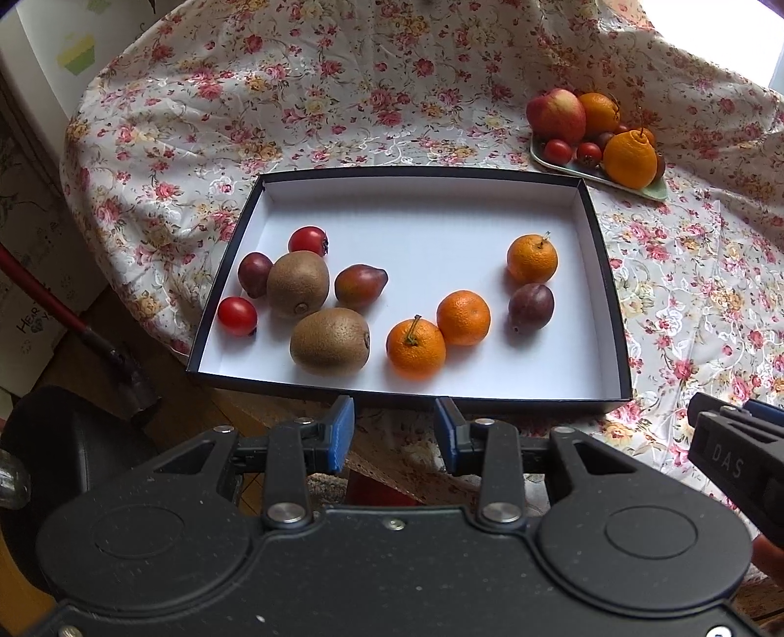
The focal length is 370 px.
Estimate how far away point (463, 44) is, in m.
0.373
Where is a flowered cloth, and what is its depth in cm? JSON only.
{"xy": [232, 91], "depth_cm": 32.7}
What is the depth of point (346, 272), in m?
0.278
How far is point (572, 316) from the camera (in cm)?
27.2
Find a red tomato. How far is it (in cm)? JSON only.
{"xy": [311, 239], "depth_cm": 30.2}
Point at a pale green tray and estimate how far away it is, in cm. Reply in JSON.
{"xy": [654, 191], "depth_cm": 34.8}
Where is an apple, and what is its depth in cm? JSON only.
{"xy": [556, 113], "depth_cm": 34.1}
